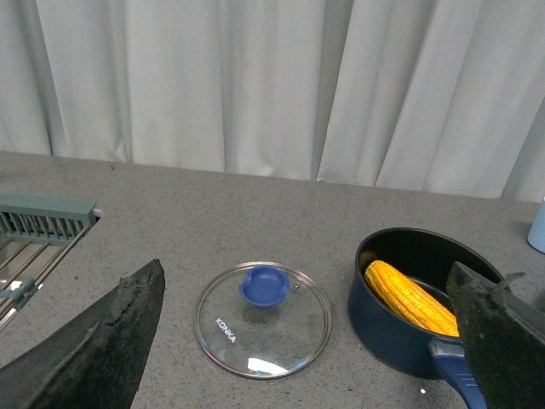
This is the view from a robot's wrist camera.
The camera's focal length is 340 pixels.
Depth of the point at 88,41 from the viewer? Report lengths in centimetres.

60.9 centimetres

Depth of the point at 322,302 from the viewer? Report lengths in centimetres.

44.8 centimetres

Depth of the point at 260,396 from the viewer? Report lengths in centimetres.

34.2 centimetres

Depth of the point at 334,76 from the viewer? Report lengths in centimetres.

61.5 centimetres

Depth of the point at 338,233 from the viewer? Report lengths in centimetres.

58.1 centimetres

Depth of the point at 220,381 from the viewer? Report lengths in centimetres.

35.2 centimetres

